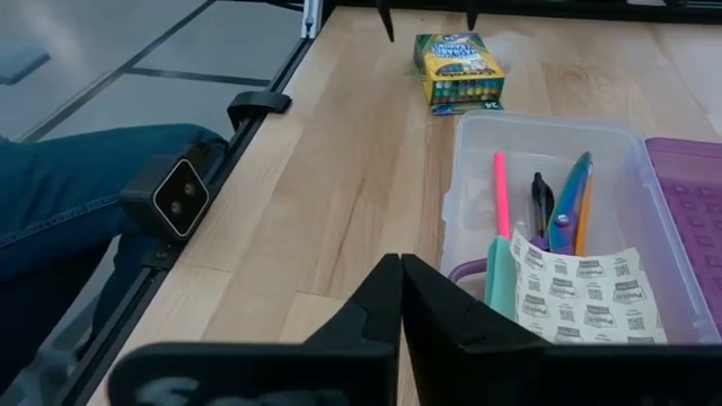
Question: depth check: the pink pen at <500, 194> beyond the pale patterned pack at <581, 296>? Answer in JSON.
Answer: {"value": true}

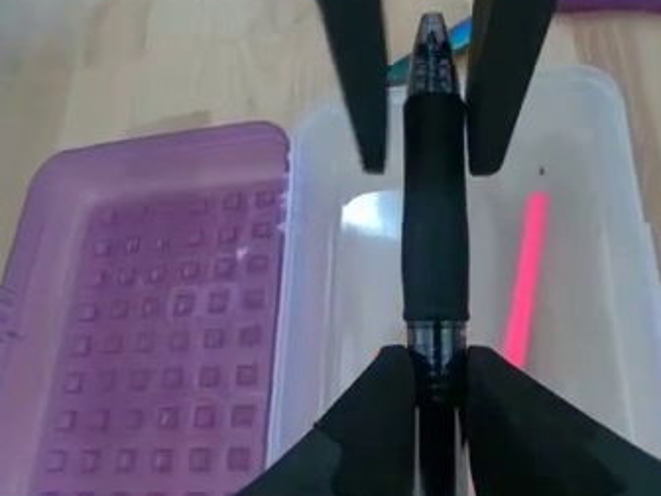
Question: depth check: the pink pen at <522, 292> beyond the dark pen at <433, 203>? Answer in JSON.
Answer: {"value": true}

